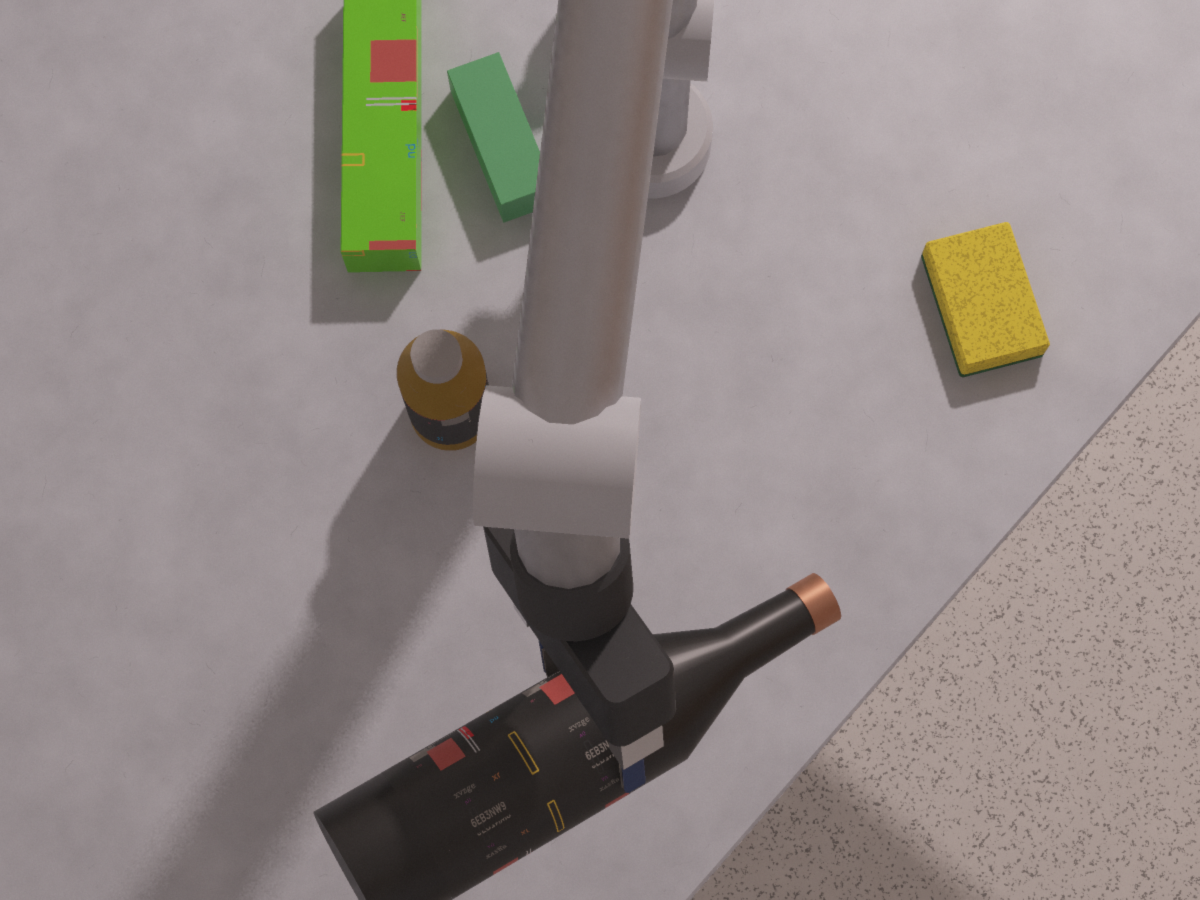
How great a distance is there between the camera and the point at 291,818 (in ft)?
4.38

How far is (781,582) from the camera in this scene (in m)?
1.37

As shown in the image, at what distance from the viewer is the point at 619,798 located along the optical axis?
1.14 metres

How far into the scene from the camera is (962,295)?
139.4cm

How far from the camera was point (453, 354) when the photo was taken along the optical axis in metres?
1.28

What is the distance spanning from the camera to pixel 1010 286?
4.577ft

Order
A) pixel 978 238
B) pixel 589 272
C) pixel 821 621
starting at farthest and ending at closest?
pixel 978 238
pixel 821 621
pixel 589 272

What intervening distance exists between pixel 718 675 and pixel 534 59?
510mm

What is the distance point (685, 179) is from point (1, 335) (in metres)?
0.46

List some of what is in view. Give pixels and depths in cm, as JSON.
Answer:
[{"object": "bottle", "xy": [541, 763], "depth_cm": 111.0}, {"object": "sponge", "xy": [984, 299], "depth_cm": 139.3}]

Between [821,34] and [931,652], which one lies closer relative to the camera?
[821,34]

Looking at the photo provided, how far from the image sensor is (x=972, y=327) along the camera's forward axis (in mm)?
1388

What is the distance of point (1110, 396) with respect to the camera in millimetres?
1401

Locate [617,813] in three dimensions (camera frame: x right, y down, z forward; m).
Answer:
(0.011, 0.226, 1.334)

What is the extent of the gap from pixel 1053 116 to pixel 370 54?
461 millimetres

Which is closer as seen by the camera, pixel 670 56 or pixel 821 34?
pixel 670 56

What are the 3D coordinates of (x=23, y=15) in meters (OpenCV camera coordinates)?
(-0.396, -0.299, 1.477)

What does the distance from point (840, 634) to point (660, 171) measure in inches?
12.70
